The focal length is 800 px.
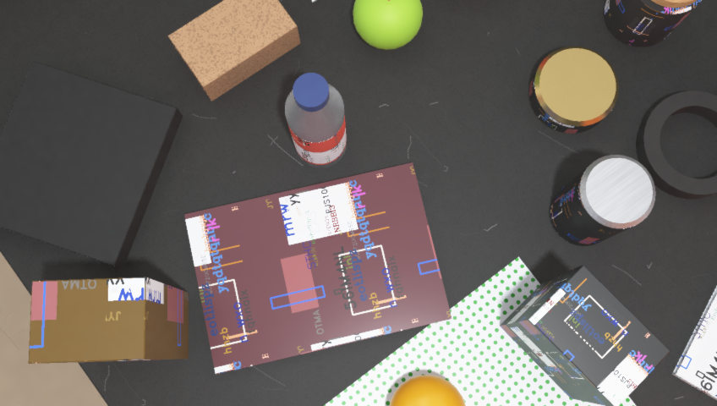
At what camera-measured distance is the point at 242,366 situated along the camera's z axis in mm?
777

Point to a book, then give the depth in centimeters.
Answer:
(315, 267), 79.5 centimeters

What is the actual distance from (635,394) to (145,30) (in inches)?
24.63

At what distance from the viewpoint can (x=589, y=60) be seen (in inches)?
31.84

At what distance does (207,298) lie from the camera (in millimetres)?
789

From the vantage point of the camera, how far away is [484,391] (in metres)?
0.782

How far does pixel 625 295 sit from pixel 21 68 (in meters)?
0.667

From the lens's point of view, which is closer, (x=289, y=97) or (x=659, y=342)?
(x=659, y=342)

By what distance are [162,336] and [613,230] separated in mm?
403

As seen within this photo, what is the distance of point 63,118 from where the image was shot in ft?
2.640

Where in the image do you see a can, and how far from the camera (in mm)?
(603, 200), 693 mm

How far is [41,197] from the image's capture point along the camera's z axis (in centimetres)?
79.0

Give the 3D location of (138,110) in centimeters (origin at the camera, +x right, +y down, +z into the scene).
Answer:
(-22.2, -9.3, 80.6)

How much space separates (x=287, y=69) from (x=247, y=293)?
0.786 ft

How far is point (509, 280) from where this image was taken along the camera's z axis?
0.802m

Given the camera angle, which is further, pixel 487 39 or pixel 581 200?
pixel 487 39

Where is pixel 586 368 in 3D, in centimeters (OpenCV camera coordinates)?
(18.4, 13.3, 64.5)

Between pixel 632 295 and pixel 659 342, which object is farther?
pixel 632 295

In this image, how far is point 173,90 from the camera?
84.1 centimetres
